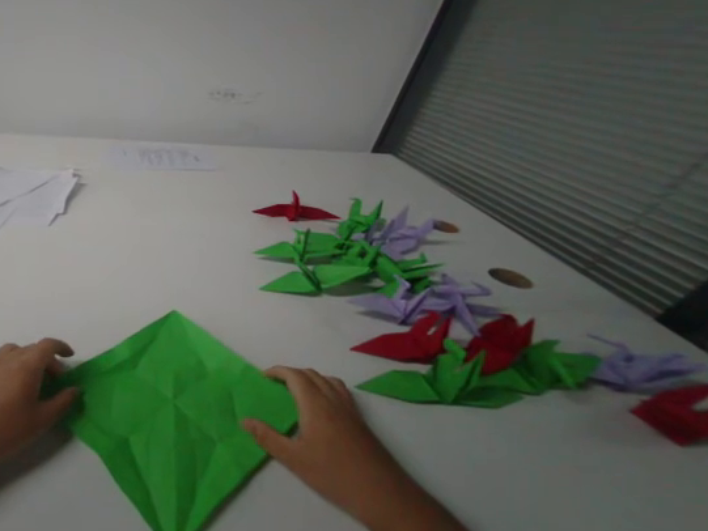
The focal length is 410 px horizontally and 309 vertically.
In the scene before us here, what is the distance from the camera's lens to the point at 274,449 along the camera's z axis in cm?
40.8

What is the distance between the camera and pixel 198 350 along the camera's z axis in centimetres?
47.6

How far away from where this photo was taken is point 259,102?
1.112 m

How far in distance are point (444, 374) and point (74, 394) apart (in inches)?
14.89

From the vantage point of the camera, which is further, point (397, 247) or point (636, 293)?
point (636, 293)

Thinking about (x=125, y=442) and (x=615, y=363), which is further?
(x=615, y=363)

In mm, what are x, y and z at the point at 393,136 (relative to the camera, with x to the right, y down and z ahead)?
(123, -500, 1341)

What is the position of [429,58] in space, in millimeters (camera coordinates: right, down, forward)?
(209, -719, 1183)

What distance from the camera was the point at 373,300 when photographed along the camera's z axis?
63.7cm

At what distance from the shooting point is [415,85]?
1230mm

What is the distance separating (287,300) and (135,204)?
1.121ft

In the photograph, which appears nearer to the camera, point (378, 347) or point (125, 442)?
point (125, 442)

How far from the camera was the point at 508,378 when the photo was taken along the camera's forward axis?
0.615 metres

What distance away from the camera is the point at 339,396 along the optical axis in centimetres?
44.2

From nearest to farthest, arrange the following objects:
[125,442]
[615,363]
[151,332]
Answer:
[125,442]
[151,332]
[615,363]

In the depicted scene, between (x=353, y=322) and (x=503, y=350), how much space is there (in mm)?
155

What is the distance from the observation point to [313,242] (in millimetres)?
753

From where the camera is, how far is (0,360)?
31.6 centimetres

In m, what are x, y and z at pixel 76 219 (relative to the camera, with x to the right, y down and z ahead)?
(-0.436, -0.083, 0.592)

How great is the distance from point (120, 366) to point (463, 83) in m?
1.204

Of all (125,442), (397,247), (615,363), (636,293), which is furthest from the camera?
(636,293)

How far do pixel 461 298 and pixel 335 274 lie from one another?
0.154 meters

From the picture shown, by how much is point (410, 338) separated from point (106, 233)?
45.5 centimetres
